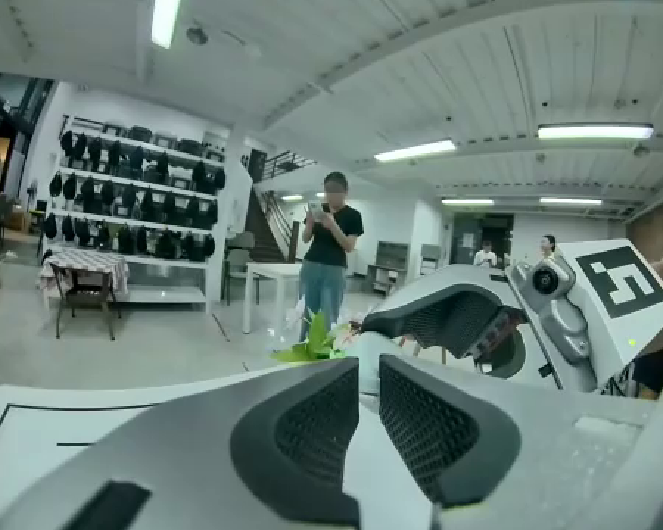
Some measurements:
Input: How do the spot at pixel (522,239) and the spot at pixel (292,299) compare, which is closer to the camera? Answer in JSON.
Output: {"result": "spot at pixel (292,299)"}
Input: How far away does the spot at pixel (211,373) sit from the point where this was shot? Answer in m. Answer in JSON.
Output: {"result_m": 1.62}
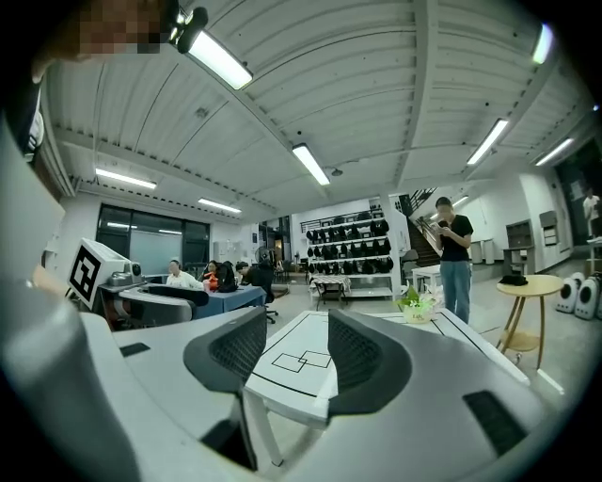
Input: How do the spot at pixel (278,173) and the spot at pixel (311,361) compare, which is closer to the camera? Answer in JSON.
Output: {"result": "spot at pixel (311,361)"}
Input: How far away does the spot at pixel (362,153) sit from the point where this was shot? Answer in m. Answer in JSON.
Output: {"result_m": 2.29}
